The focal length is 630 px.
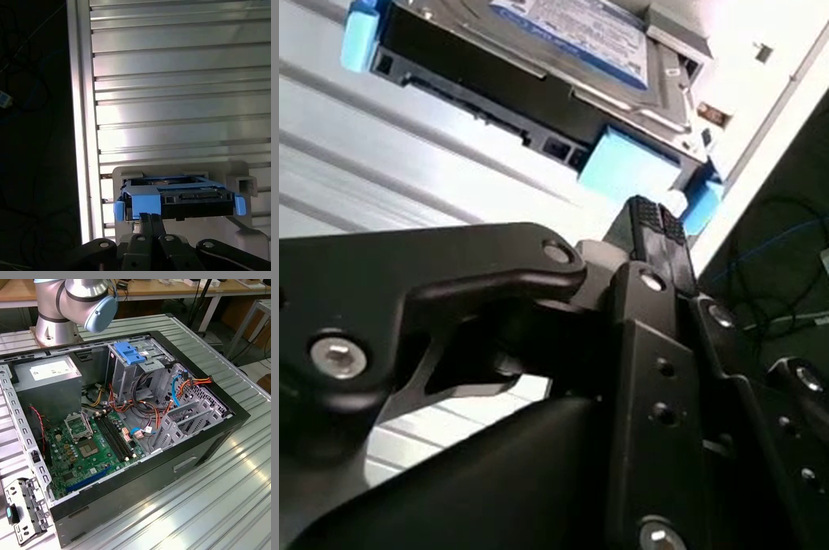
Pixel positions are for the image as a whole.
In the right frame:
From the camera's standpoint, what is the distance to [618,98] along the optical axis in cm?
19.4

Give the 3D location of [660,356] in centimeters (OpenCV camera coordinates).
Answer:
(1.6, 1.2, 9.6)

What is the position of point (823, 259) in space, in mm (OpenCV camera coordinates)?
(569, -32, 1293)

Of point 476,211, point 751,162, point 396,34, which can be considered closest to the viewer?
point 396,34

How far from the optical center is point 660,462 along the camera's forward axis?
0.245ft

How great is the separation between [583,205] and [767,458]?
30.1cm

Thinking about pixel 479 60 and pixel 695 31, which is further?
pixel 695 31

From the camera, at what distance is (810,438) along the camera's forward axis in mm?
90

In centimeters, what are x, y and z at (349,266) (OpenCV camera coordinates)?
(-2.7, -0.1, 8.8)

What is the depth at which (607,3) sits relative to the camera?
11.57 inches

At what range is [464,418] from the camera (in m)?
0.483

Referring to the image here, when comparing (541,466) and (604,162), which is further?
(604,162)

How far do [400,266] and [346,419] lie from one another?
2.8cm

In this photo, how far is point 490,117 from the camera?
192 mm

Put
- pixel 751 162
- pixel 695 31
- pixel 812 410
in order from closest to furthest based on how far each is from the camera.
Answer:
1. pixel 812 410
2. pixel 695 31
3. pixel 751 162

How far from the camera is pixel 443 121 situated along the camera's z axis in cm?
35.8

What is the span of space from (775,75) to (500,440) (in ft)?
0.995

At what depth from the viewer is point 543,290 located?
0.111m

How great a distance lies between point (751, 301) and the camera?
4.514 ft

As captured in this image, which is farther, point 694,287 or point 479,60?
point 479,60

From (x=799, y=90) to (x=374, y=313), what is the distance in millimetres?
306

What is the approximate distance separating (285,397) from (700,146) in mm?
158

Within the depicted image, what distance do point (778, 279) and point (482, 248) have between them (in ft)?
4.358
